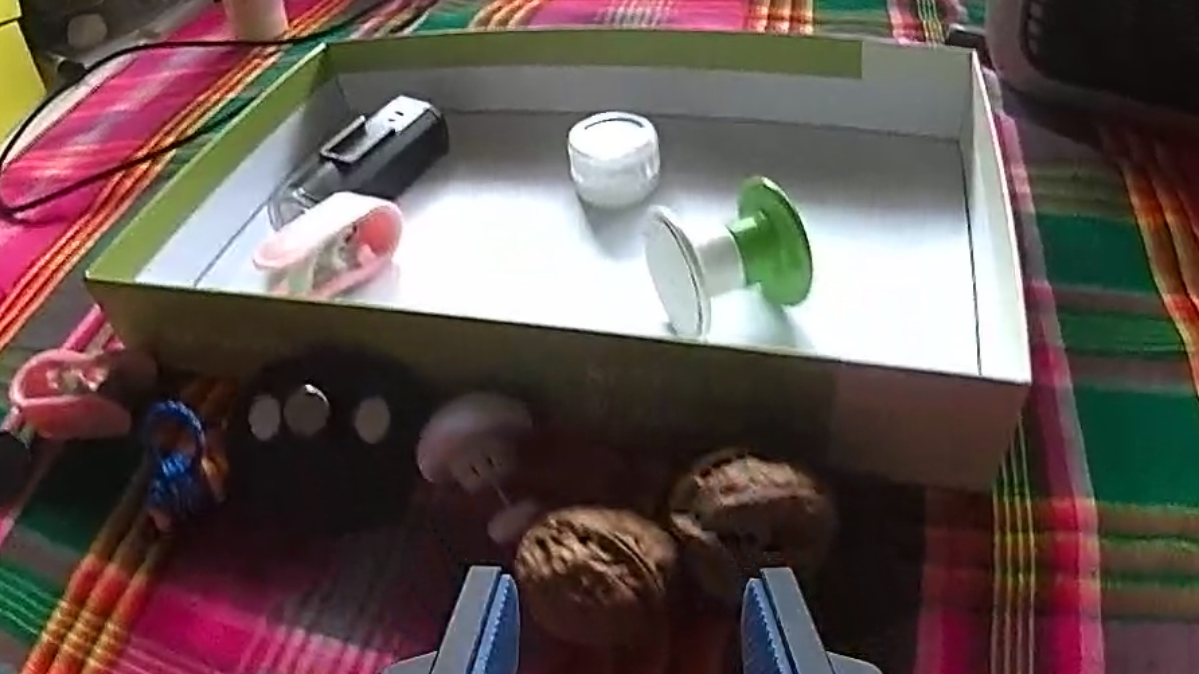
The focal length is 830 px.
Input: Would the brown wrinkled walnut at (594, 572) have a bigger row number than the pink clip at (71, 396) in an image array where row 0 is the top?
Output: yes
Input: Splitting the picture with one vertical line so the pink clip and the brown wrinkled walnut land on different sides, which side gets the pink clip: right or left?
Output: left
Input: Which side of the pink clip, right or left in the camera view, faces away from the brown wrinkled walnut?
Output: left
